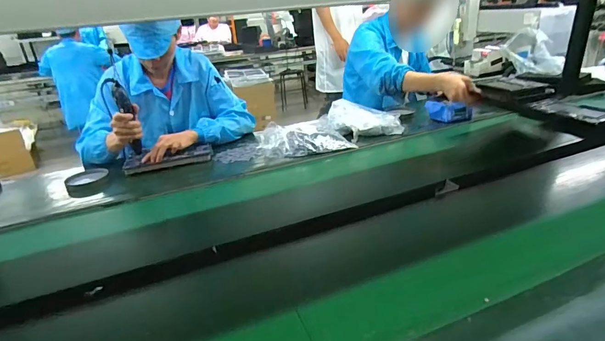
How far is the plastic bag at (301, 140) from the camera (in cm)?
114.8
